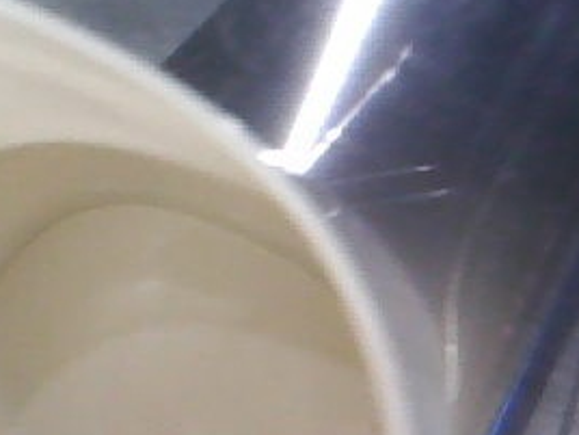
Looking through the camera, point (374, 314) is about 17 centimetres away.
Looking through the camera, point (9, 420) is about 21 centimetres away.
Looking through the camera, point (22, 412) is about 20 centimetres away.
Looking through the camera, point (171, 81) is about 18 centimetres away.
